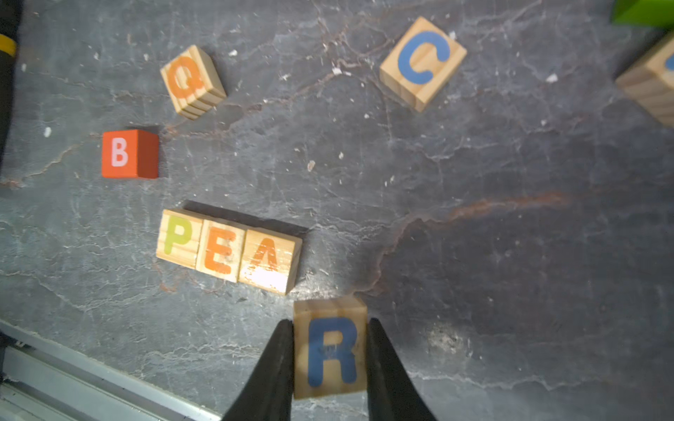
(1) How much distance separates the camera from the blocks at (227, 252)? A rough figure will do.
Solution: Somewhere near 0.14 m.
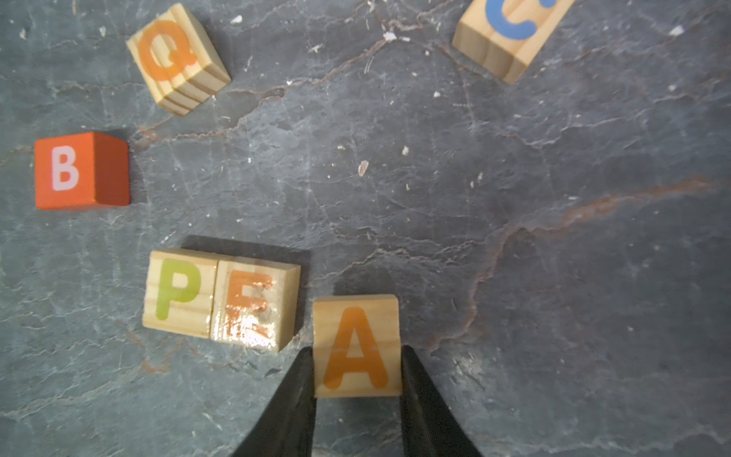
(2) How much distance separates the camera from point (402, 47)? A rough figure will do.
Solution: Somewhere near 0.11 m.
